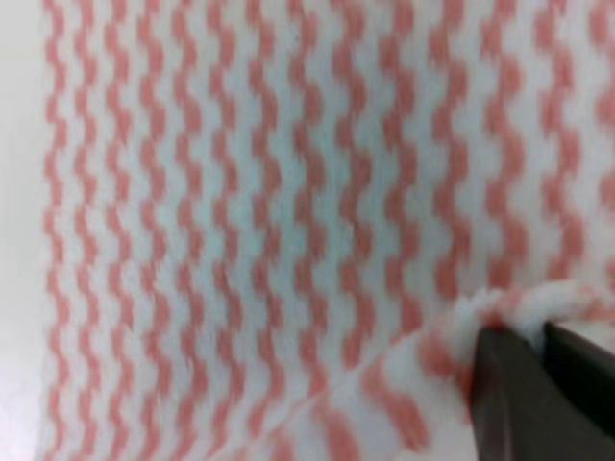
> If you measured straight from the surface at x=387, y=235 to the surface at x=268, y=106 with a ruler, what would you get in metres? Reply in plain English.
That's roughly 0.06 m.
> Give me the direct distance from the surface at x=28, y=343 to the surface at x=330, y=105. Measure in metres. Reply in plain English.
Around 0.14 m.
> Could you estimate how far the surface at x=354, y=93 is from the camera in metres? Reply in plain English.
Somewhere near 0.17 m.
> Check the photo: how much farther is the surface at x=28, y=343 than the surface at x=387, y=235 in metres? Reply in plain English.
0.06 m behind.
